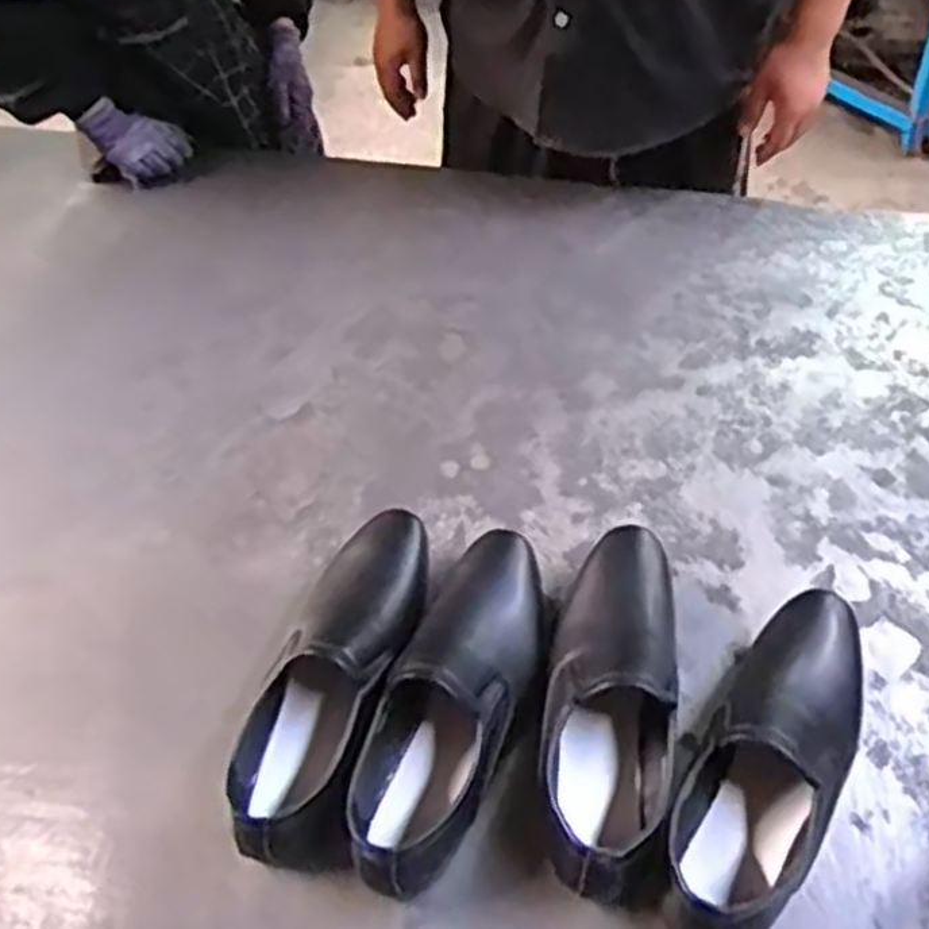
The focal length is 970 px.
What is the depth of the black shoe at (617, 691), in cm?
75.5
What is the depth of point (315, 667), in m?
0.728
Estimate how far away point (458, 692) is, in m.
0.717
